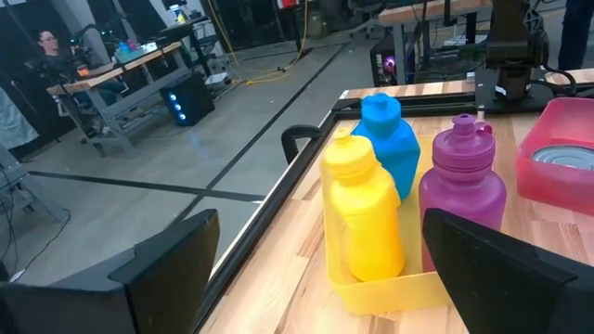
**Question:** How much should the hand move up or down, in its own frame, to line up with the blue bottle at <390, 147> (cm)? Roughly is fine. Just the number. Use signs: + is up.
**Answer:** -5

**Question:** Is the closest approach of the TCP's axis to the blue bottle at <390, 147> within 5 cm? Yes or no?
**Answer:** no

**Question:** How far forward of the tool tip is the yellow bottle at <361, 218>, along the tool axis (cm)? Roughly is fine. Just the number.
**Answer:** 17

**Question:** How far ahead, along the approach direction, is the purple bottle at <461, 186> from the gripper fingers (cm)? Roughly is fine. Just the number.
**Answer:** 14

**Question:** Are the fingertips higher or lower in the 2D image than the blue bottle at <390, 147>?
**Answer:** lower

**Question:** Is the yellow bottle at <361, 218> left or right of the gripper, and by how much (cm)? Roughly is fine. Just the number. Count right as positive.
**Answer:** 5

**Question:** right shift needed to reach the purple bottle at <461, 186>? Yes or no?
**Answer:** yes

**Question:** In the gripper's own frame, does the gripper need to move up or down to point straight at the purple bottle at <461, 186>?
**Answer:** down

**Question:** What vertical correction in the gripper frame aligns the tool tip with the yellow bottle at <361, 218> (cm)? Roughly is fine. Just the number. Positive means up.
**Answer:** -9

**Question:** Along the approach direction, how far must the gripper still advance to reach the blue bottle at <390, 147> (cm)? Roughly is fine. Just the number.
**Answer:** 28

